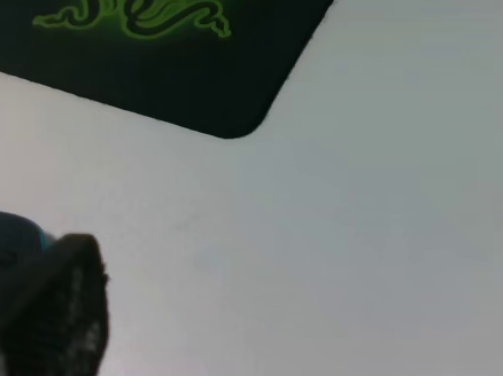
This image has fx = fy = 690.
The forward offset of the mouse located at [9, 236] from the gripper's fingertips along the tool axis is 9.2 inches.
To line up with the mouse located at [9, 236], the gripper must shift left.
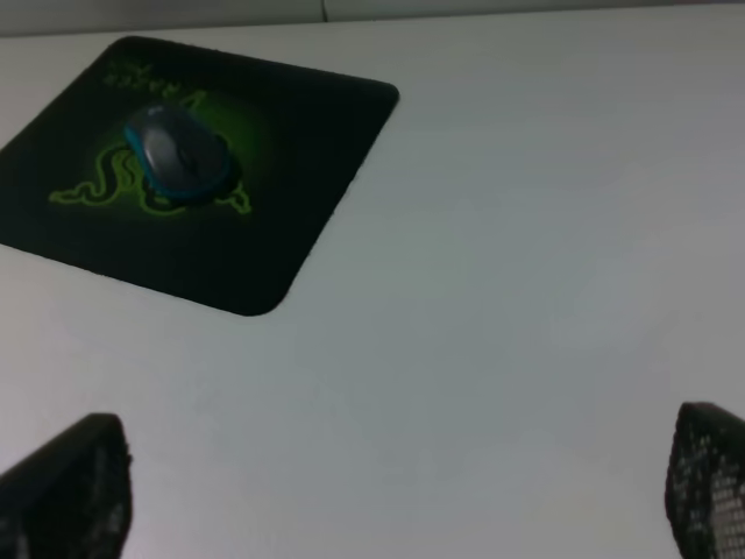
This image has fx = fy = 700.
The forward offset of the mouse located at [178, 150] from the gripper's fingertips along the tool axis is 15.2 inches.
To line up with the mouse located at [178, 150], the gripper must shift left.
